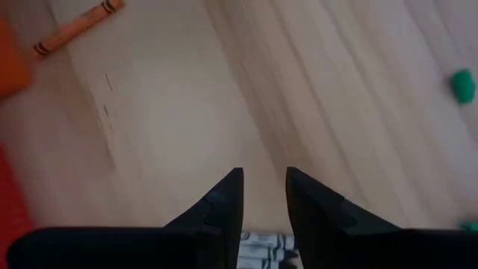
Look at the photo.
In the gripper frame, the vertical correction needed to align with the orange crayon at (100, 12) is 0.08 meters up.
The side-to-side move that centers the gripper on the orange crayon at (100, 12) is 0.12 meters to the left.
The fingertips would draw even with the orange crayon at (100, 12) after a forward move of 0.11 meters.
